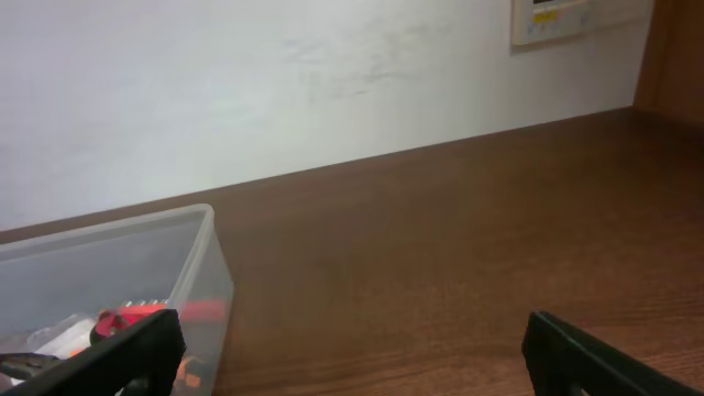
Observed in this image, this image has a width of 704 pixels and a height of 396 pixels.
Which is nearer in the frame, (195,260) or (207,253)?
(195,260)

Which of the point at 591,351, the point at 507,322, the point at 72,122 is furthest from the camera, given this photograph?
the point at 72,122

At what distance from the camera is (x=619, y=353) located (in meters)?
0.07

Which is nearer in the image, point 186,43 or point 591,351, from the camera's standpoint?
point 591,351

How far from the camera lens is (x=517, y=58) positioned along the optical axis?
57.2cm

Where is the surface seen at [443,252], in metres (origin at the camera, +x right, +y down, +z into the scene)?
(0.100, 0.059, 0.377)

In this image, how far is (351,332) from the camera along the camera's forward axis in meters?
0.31

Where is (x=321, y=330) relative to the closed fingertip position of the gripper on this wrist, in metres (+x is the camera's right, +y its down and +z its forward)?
(-0.024, 0.083, 0.220)

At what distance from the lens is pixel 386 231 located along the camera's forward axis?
1.397ft

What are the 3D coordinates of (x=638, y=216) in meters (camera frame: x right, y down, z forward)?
(0.306, 0.020, 0.373)

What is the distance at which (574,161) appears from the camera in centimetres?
49.6

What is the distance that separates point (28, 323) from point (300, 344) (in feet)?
1.02

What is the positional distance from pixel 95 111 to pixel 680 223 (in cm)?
77.0

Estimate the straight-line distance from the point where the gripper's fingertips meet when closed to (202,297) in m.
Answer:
0.22

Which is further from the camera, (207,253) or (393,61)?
(393,61)

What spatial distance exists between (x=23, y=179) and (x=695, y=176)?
0.97m

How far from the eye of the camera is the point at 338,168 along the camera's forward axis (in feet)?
1.99

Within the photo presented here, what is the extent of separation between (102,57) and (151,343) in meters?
0.59

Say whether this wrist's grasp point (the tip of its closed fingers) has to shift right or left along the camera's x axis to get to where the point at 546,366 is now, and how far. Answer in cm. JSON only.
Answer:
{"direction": "right", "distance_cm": 4.7}

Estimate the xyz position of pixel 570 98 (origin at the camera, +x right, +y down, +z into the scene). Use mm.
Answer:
(382, -170, 611)

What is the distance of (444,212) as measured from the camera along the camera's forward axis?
1.443ft

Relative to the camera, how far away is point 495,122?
62.0cm

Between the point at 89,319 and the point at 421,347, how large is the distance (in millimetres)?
301

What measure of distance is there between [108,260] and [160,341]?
33.0cm

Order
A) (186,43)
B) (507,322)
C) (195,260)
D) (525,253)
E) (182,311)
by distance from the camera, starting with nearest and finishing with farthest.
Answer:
(182,311) → (195,260) → (507,322) → (525,253) → (186,43)

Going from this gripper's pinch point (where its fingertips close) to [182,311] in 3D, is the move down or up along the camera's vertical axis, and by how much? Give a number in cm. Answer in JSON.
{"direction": "down", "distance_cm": 4.1}

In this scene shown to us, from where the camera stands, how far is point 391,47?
1.802 ft
